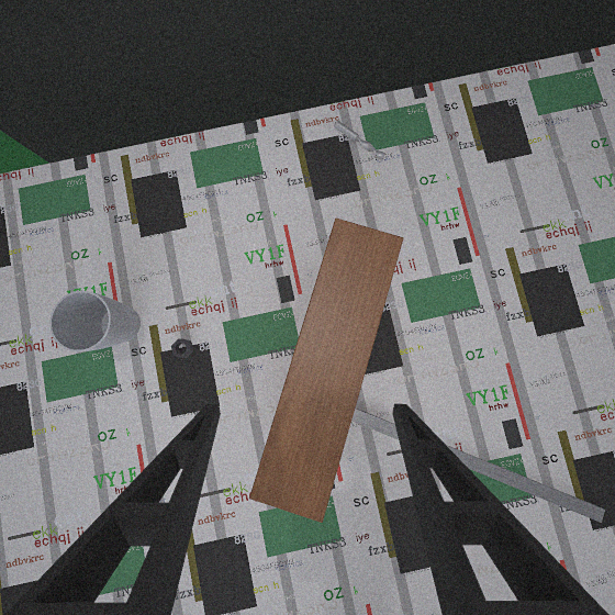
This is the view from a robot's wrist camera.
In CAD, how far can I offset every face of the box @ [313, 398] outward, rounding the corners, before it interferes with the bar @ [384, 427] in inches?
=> 0.3 inches.
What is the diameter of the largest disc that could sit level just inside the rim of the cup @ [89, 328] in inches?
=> 2.1 inches.
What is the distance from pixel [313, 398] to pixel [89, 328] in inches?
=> 10.3 inches.
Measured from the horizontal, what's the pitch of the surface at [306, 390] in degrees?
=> 0°.
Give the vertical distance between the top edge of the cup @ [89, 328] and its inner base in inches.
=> 2.4 inches.
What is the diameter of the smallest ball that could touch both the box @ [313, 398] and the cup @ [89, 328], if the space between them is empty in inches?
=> 6.7 inches.
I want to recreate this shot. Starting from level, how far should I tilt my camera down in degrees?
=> 84°.
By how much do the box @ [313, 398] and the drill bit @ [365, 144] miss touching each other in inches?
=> 5.2 inches.
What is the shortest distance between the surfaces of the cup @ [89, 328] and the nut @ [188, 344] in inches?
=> 1.7 inches.
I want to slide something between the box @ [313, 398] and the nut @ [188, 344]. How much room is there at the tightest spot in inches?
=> 4.4 inches.
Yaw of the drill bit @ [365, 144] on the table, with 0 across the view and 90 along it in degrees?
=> 37°.
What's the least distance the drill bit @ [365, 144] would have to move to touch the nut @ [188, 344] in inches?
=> 11.7 inches.
